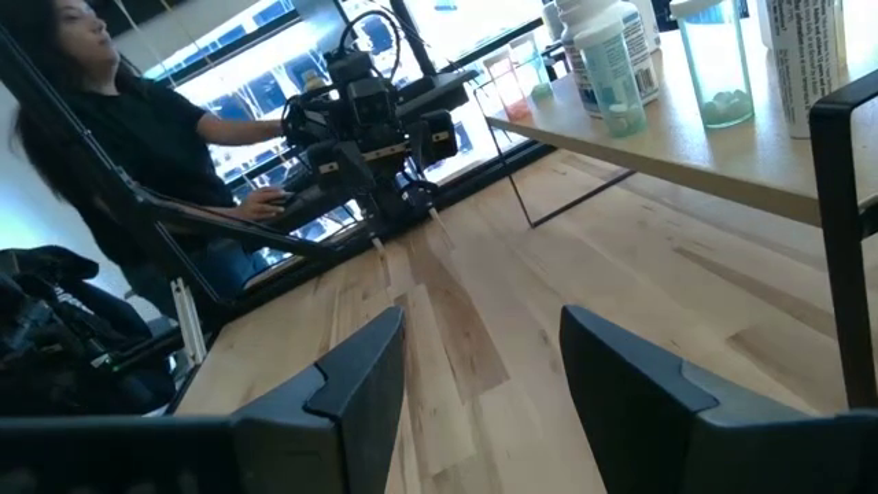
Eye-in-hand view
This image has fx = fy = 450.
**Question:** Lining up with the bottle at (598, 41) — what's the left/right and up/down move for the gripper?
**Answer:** The move is 81 millimetres right and 78 millimetres up.

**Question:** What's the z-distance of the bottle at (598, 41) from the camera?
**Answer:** The camera is 270 millimetres from the bottle at (598, 41).

